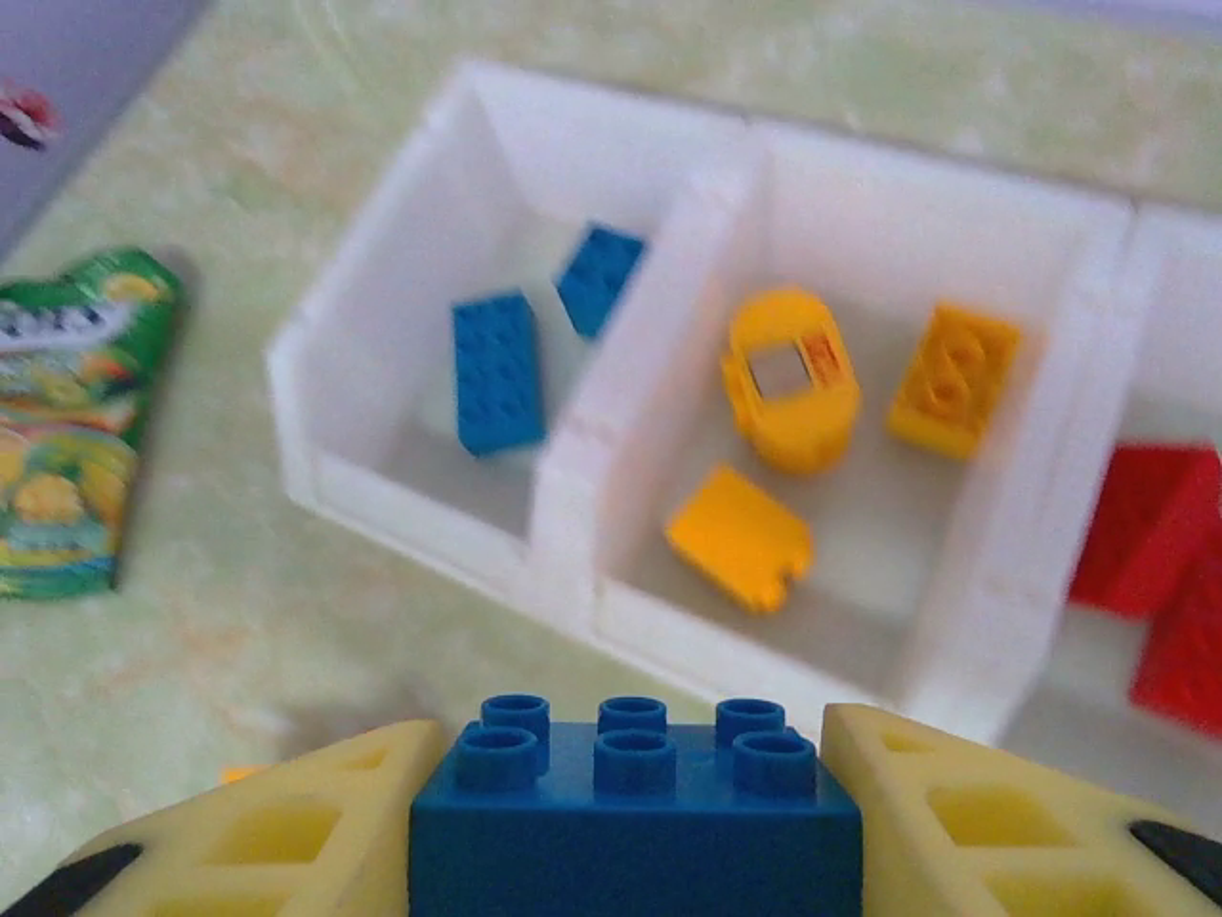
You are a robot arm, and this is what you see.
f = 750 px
Question: Do you know how wide the blue brick located at 499,390 is? Roughly is fine. Write numbers in words.
Answer: three centimetres

Question: Could you tell me how far apart the blue lego located at 642,816 and the blue brick located at 499,390 really are? Roughly is fine. Write numbers in words.
Answer: twenty-four centimetres

Question: What's the range from the camera to the blue lego located at 642,816? Roughly is fine. Write numbers in words.
Answer: seven centimetres

Question: What depth would a depth sensor at the camera report for the blue brick located at 499,390? Roughly is fine. Write numbers in words.
Answer: thirty centimetres

